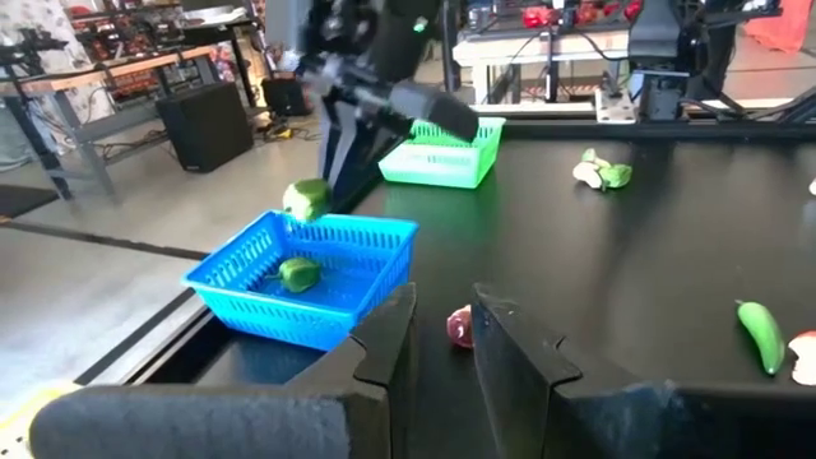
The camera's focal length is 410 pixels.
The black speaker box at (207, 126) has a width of 617 mm.
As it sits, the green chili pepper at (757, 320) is 17 mm tall.
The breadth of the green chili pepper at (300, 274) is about 32 mm.
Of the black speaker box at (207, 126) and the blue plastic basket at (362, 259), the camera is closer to the blue plastic basket.
